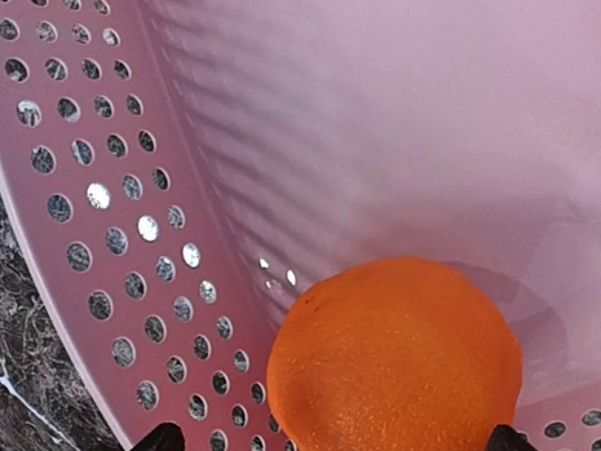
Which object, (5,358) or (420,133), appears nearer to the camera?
(420,133)

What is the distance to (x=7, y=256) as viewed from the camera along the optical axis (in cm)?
23.7

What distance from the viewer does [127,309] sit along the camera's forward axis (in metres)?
0.124

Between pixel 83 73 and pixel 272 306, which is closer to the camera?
pixel 83 73

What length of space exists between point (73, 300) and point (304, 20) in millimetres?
116

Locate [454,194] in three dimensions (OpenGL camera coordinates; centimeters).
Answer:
(5.1, 1.0, -14.1)

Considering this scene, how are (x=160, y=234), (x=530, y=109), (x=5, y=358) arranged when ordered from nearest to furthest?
(x=530, y=109) < (x=160, y=234) < (x=5, y=358)

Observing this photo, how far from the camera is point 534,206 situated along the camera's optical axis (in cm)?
13.2

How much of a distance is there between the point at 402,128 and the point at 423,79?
18 mm

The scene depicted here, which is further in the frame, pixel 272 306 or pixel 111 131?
pixel 272 306

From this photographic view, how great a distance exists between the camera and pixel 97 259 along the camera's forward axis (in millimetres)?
120

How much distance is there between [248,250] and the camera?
0.565 ft

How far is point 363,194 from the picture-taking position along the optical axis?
15.1 cm

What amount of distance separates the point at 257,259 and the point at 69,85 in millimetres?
94

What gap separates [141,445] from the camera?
8.2cm

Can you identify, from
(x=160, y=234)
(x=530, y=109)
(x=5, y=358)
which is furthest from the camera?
(x=5, y=358)

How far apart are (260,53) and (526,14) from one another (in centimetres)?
9.3

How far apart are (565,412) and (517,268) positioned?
63 millimetres

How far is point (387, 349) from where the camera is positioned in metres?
0.101

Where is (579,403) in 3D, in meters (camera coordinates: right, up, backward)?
(0.106, -0.069, -0.136)

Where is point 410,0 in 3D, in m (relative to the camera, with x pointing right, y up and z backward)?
(0.035, 0.074, -0.130)

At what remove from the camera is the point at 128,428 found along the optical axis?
0.110m

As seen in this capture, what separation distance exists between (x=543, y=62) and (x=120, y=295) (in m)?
0.149
